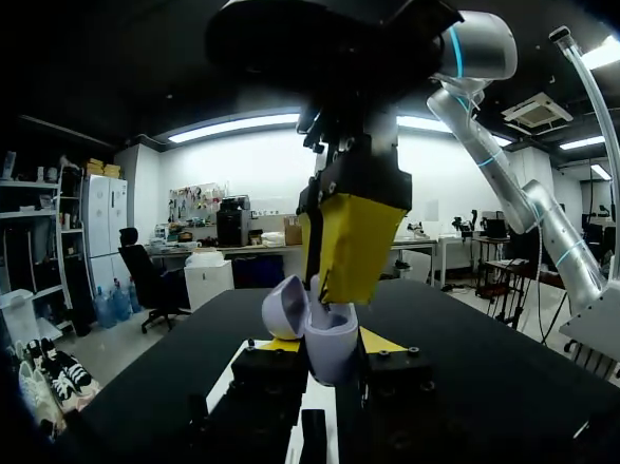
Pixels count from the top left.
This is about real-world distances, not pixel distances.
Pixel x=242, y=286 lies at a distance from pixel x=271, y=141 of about 2.1 meters.
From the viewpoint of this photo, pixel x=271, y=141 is 3.2 meters away.
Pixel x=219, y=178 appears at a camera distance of 3.2 meters.
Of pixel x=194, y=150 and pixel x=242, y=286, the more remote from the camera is pixel x=194, y=150.
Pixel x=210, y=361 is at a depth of 0.3 meters.
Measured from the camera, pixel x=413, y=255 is 2.8 meters away.
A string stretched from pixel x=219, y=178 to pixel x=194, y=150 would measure 0.8 meters.
